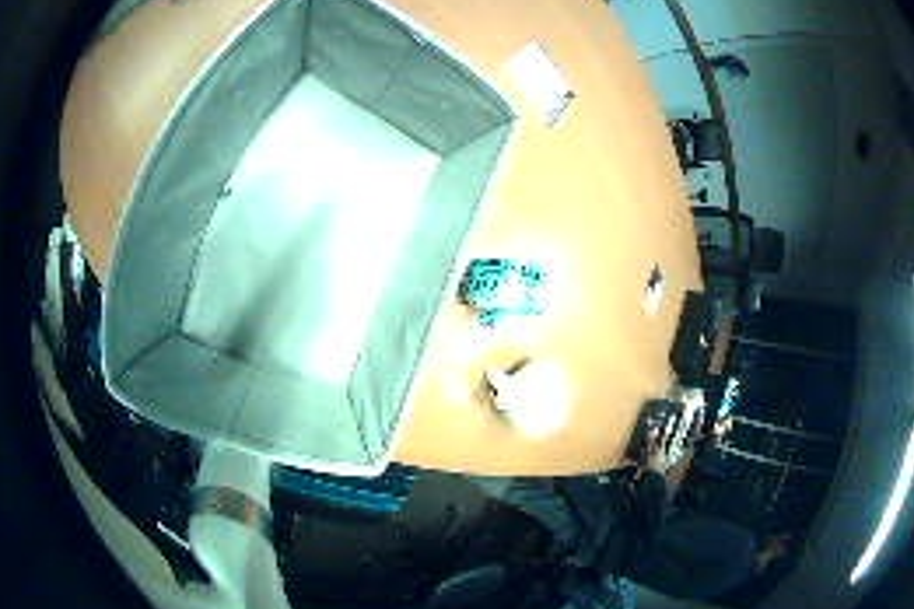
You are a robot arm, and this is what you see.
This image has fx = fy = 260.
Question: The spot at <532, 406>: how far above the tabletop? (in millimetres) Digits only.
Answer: 93

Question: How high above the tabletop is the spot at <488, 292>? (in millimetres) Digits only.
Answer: 64

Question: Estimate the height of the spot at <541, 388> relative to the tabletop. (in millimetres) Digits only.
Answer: 88

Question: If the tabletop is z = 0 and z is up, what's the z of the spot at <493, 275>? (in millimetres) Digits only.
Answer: 68

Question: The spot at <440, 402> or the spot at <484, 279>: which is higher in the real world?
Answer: spot at <484, 279>

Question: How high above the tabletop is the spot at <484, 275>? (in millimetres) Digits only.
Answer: 56

